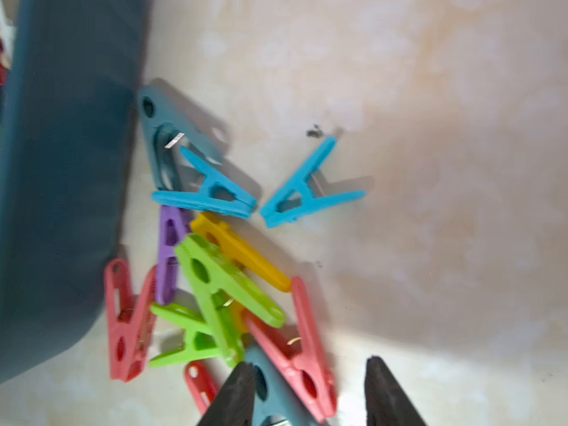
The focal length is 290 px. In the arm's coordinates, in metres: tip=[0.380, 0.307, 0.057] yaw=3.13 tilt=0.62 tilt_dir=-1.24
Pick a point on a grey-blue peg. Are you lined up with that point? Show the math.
Grey-blue peg: at (285, 415)
Where the gripper would land if it went straight down: (335, 341)
Gap right in the image ≈ -0.020 m
Gap up in the image ≈ -0.027 m
Image right, in the arm's axes = (cos(yaw), sin(yaw)) = (cos(3.13), sin(3.13)) = (-1.000, 0.012)
Image up, in the arm's axes = (-sin(yaw), cos(yaw)) = (-0.012, -1.000)
Move = gap right · image right + gap up · image up = -0.020 · (-1.000, 0.012) + (-0.027) · (-0.012, -1.000) = (0.020, 0.027) m
New position = tip + move = (0.380, 0.307) + (0.020, 0.027) = (0.400, 0.334) m
Length of the move = √(0.020² + 0.027²) = 0.034 m
Lined up (within 0.02 m)? 0.034 ≥ 0.02, so no
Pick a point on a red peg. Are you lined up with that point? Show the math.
Red peg: at (306, 366)
Where the gripper would land if it went straight down: (335, 341)
Gap right in the image ≈ -0.011 m
Gap up in the image ≈ -0.008 m
Image right, in the arm's axes = (cos(yaw), sin(yaw)) = (cos(3.13), sin(3.13)) = (-1.000, 0.012)
Image up, in the arm's axes = (-sin(yaw), cos(yaw)) = (-0.012, -1.000)
Move = gap right · image right + gap up · image up = -0.011 · (-1.000, 0.012) + (-0.008) · (-0.012, -1.000) = (0.011, 0.008) m
New position = tip + move = (0.380, 0.307) + (0.011, 0.008) = (0.391, 0.315) m
Length of the move = √(0.011² + 0.008²) = 0.014 m
Lined up (within 0.02 m)? 0.014 < 0.02, so yes
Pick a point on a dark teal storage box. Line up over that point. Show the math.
Dark teal storage box: at (67, 174)
Where the gripper would land if it went straight down: (335, 341)
Gap right in the image ≈ -0.104 m
Gap up in the image ≈ 0.067 m
Image right, in the arm's axes = (cos(yaw), sin(yaw)) = (cos(3.13), sin(3.13)) = (-1.000, 0.012)
Image up, in the arm's axes = (-sin(yaw), cos(yaw)) = (-0.012, -1.000)
Move = gap right · image right + gap up · image up = -0.104 · (-1.000, 0.012) + 0.067 · (-0.012, -1.000) = (0.103, -0.068) m
New position = tip + move = (0.380, 0.307) + (0.103, -0.068) = (0.483, 0.239) m
Length of the move = √(0.103² + (-0.068)²) = 0.123 m
Lined up before moving (within 0.02 m)? 0.123 ≥ 0.02, so no
